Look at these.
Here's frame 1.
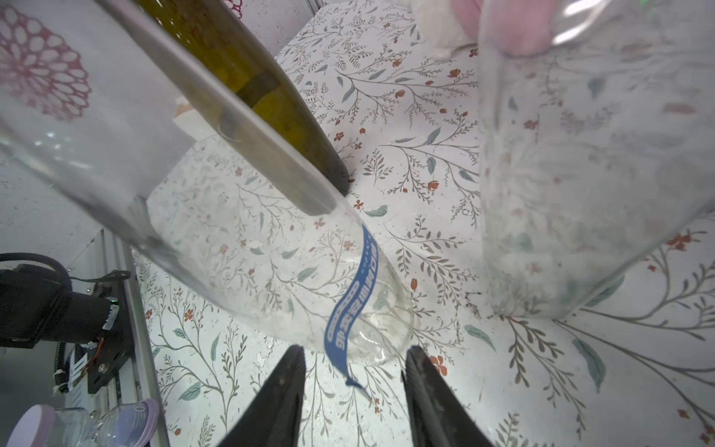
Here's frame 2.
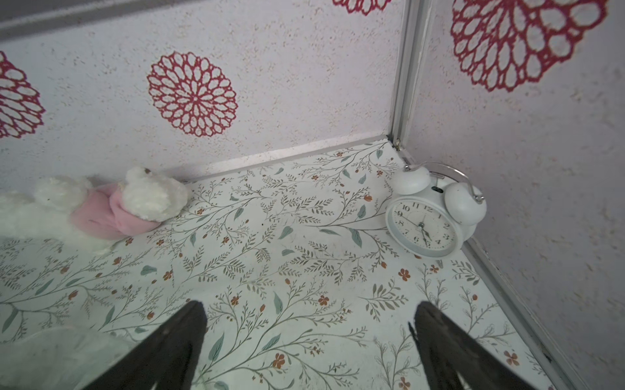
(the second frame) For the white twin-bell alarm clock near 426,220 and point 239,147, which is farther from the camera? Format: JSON {"estimate": "point 239,147"}
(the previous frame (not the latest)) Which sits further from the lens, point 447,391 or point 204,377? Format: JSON {"estimate": "point 204,377"}
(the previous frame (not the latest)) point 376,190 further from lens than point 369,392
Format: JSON {"estimate": true}
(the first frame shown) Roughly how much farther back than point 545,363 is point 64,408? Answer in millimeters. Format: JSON {"estimate_mm": 187}
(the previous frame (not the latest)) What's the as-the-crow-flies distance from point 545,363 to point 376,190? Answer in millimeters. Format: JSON {"estimate_mm": 208}
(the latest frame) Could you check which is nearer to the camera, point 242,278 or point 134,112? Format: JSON {"estimate": "point 242,278"}
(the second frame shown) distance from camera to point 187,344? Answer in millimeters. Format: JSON {"estimate_mm": 84}
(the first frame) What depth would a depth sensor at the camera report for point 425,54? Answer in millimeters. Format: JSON {"estimate_mm": 383}
